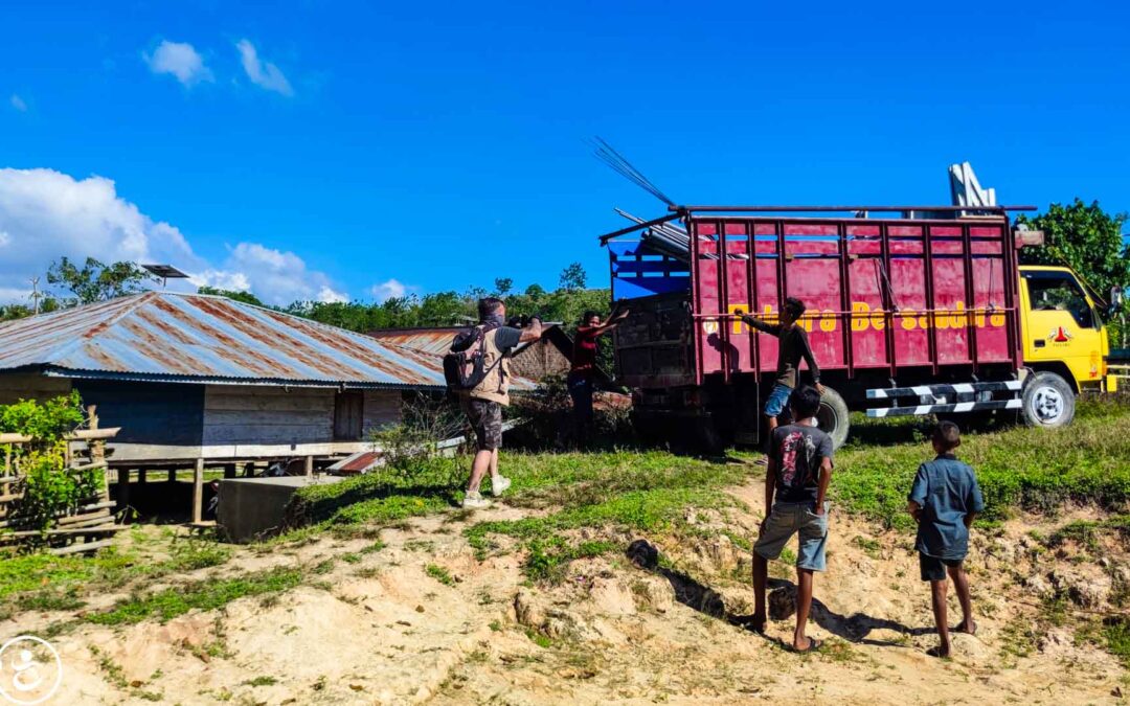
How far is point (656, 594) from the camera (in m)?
6.07
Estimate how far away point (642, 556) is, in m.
6.52
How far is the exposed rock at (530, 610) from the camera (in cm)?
562.9
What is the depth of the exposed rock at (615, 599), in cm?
591.4
